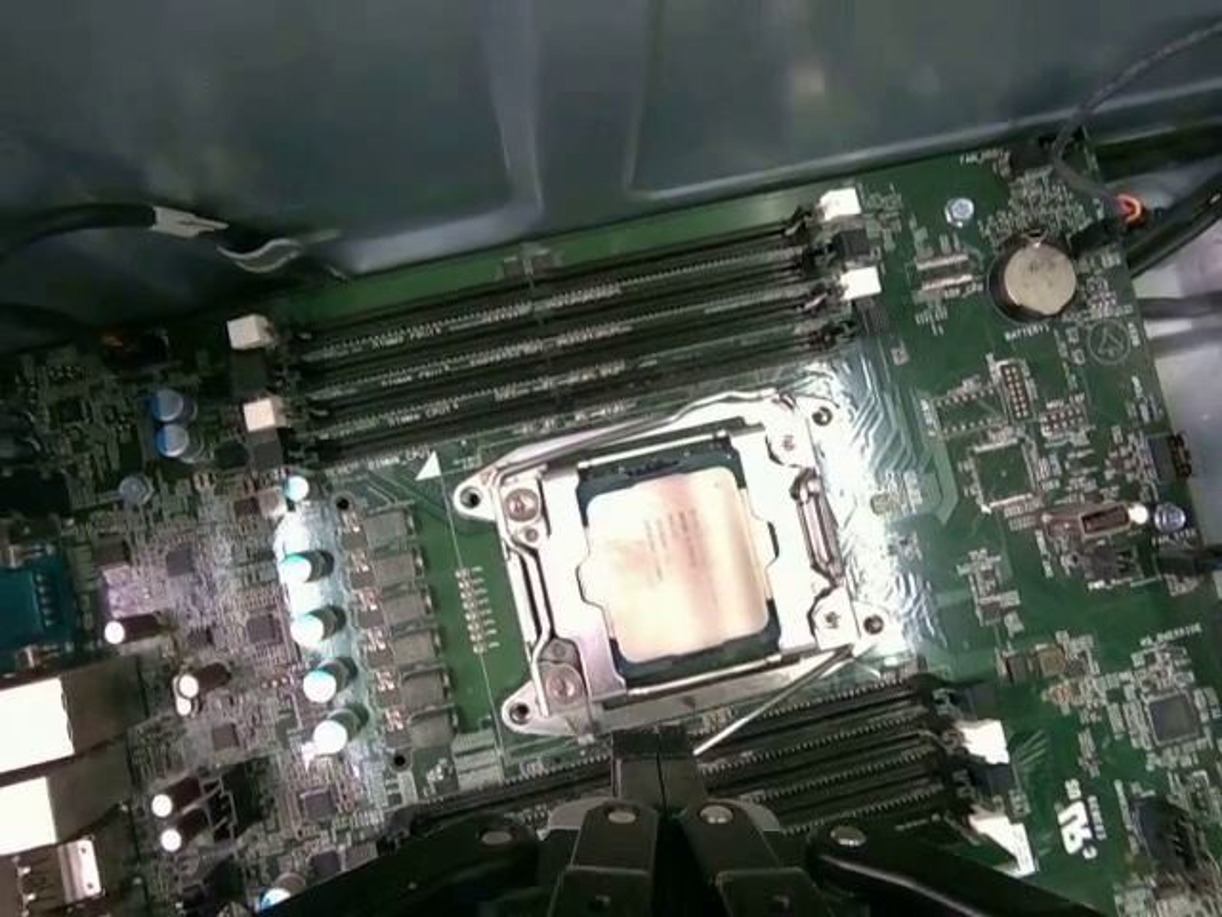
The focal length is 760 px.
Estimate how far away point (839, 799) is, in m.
0.190
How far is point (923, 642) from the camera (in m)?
0.198
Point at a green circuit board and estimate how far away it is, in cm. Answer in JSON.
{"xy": [986, 425], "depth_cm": 20.3}
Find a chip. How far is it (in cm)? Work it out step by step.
Location: (1173, 715)
Endpoints: (1168, 696), (1179, 741)
Span in the image = sqrt((1179 - 1168)^2 + (741 - 696)^2) = 46 px
True span ≈ 1.2 cm
Depth = focal length * true span / span in the image = 760 * 1.2 / 46 = 19.8 cm
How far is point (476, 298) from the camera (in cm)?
19.5
